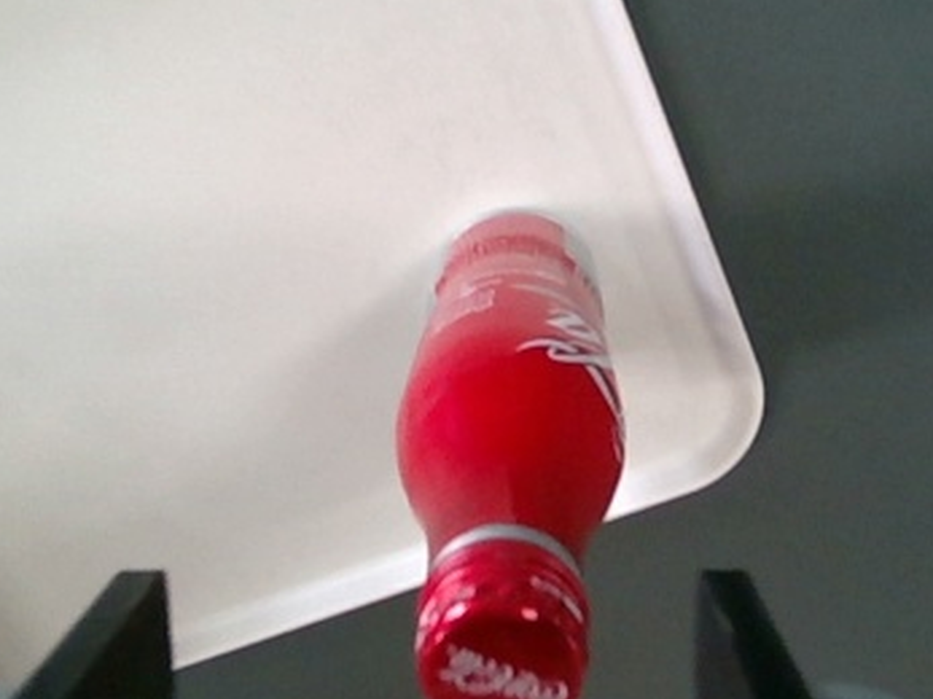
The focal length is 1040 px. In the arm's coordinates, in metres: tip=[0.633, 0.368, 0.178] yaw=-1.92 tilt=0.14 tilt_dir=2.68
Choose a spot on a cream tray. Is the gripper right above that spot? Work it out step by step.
Cream tray: pixel (100, 165)
Going straight down, the gripper lands at: (438, 467)
Gap right in the image ~ -0.115 m
Gap up in the image ~ 0.033 m
Image right, in the arm's axes = (cos(yaw), sin(yaw)) = (cos(-1.92), sin(-1.92)) = (-0.342, -0.940)
Image up, in the arm's axes = (-sin(yaw), cos(yaw)) = (0.940, -0.342)
Move = gap right * image right + gap up * image up = -0.115 * (-0.342, -0.940) + 0.033 * (0.940, -0.342) = (0.070, 0.097) m
Goal = tip + move = (0.633, 0.368) + (0.070, 0.097) = (0.703, 0.465) m
Length of the move = sqrt(0.070**2 + 0.097**2) = 0.120 m
Lined up (within 0.02 m)? 0.120 >= 0.02, so no
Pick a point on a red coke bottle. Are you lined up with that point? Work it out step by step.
Red coke bottle: pixel (506, 436)
Going straight down, the gripper lands at: (438, 467)
Gap right in the image ~ 0.013 m
Gap up in the image ~ 0.004 m
Image right, in the arm's axes = (cos(yaw), sin(yaw)) = (cos(-1.92), sin(-1.92)) = (-0.342, -0.940)
Image up, in the arm's axes = (-sin(yaw), cos(yaw)) = (0.940, -0.342)
Move = gap right * image right + gap up * image up = 0.013 * (-0.342, -0.940) + 0.004 * (0.940, -0.342) = (-0.001, -0.014) m
Goal = tip + move = (0.633, 0.368) + (-0.001, -0.014) = (0.632, 0.354) m
Length of the move = sqrt((-0.001)**2 + (-0.014)**2) = 0.014 m
Lined up (within 0.02 m)? 0.014 < 0.02, so yes
